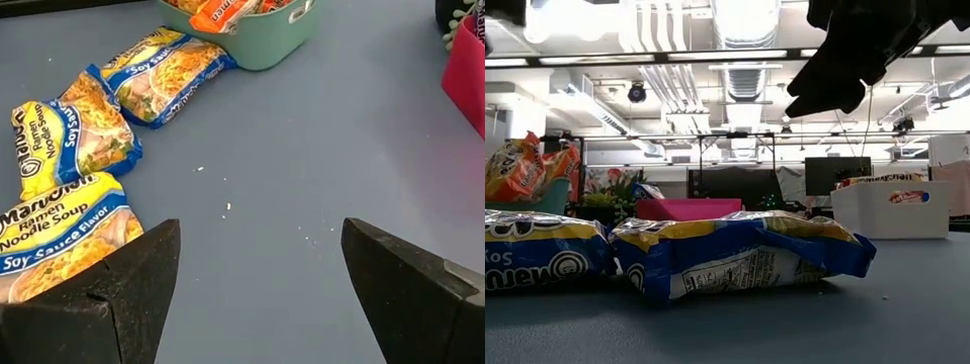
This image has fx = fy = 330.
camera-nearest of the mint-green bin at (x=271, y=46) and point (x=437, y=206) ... Point (x=437, y=206).
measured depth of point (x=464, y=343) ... 6.0 cm.
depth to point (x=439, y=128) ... 32.7 cm.
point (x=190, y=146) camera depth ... 32.6 cm.
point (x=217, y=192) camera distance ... 29.5 cm.
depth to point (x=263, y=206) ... 28.5 cm.
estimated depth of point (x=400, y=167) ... 30.2 cm.
